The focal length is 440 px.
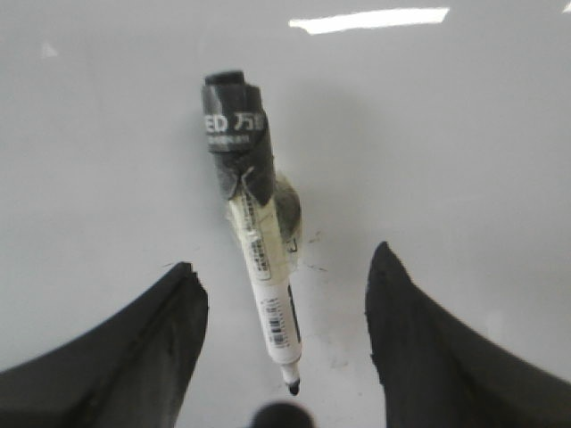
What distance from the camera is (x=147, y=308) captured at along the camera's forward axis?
9.1 centimetres

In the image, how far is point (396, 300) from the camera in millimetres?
100

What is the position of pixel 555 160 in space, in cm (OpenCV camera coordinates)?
(9.8, -1.2, 16.1)

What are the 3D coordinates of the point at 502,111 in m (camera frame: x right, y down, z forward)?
(0.076, -0.029, 0.155)

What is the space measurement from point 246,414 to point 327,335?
0.173 ft

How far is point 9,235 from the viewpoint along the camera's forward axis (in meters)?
0.163

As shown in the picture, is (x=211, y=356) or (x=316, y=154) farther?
(x=211, y=356)

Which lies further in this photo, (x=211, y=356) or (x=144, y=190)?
(x=211, y=356)

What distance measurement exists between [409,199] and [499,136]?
0.038 metres

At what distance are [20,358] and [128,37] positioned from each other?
0.137 metres

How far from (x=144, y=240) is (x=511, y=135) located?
14.0 cm

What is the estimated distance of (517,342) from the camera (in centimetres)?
18.6

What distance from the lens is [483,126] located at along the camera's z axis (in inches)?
6.17

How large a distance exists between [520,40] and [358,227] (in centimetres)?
8.4

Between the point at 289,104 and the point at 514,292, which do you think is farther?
the point at 514,292

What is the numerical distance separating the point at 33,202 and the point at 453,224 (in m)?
0.156

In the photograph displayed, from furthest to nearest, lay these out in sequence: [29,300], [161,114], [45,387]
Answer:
[29,300] → [161,114] → [45,387]

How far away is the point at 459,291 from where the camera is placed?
17.7cm

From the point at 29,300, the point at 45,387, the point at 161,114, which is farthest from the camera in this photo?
the point at 29,300

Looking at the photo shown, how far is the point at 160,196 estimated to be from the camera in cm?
16.1

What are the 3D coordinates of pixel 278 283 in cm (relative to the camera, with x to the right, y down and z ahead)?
(-0.2, 2.9, 14.3)

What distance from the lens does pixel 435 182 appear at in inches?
6.39

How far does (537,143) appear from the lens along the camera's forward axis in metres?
0.159
